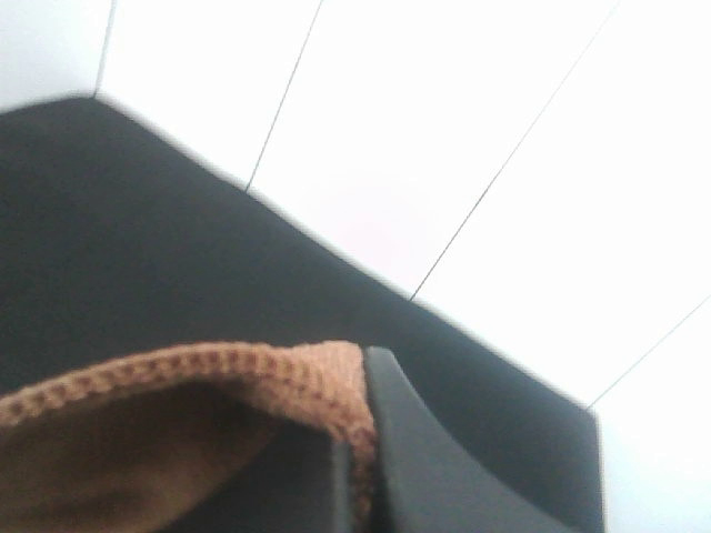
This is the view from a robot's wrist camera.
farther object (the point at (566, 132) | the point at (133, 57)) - The point at (133, 57).
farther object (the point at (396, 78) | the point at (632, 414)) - The point at (632, 414).
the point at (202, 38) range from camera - 819 mm.
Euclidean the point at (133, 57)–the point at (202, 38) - 135 mm.
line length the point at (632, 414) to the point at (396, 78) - 619 mm.
